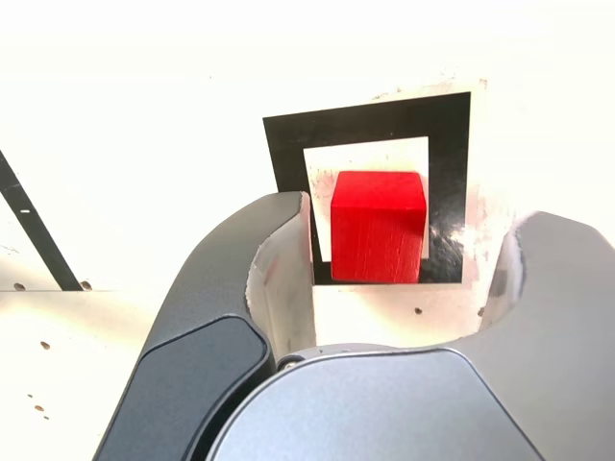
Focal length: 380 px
Q: What margin of depth does point (124, 285) have over point (294, 83)?
(1) 0.135 m (2) 0.094 m (3) 0.275 m (4) 0.192 m
A: (2)
Q: the depth at point (595, 163)?
(1) 0.023 m (2) 0.169 m (3) 0.044 m (4) 0.086 m
A: (2)
Q: Quick one: depth of point (229, 41)?
(1) 0.173 m (2) 0.347 m (3) 0.086 m
A: (1)
Q: How much distance separates the camera from point (57, 49)?
(1) 0.421 m (2) 0.190 m (3) 0.283 m
A: (2)
Q: What is the depth value of point (211, 146)?
(1) 0.095 m (2) 0.138 m (3) 0.293 m (4) 0.201 m
A: (4)
Q: Distance of point (215, 137) from the lens?
(1) 0.198 m (2) 0.342 m (3) 0.591 m
A: (1)
